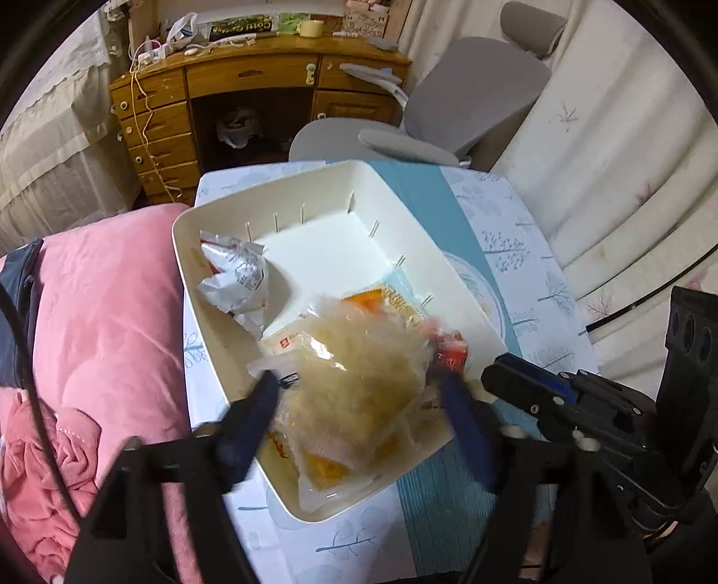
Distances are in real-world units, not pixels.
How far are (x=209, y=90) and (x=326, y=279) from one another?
0.961 meters

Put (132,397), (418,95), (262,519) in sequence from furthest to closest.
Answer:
1. (418,95)
2. (132,397)
3. (262,519)

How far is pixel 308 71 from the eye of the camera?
0.711 meters

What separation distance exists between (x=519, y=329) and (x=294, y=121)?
153.4cm

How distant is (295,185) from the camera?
299mm

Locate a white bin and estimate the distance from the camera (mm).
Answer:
(332, 252), 351 mm

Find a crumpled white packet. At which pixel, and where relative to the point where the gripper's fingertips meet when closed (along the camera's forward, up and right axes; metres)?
(238, 274), offset (0.108, 0.062, -0.110)

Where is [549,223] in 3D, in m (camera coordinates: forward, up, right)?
(0.501, 0.186, 0.439)

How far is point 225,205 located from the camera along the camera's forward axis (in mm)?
263

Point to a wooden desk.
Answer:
(251, 77)

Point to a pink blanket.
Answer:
(99,315)

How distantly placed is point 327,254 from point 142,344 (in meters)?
0.362

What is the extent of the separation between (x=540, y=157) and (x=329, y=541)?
2.472ft

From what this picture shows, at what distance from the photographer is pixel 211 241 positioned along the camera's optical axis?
252 mm

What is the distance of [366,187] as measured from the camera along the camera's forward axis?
33.1 centimetres

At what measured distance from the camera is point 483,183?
1.663 ft

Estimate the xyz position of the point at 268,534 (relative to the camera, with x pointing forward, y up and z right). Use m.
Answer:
(0.199, -0.238, -0.092)

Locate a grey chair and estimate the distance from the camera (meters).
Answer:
(449, 99), 0.605 meters

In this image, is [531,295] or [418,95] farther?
[418,95]

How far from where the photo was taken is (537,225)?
1.735 feet

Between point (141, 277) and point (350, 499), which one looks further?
point (141, 277)

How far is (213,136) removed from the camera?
3.460ft
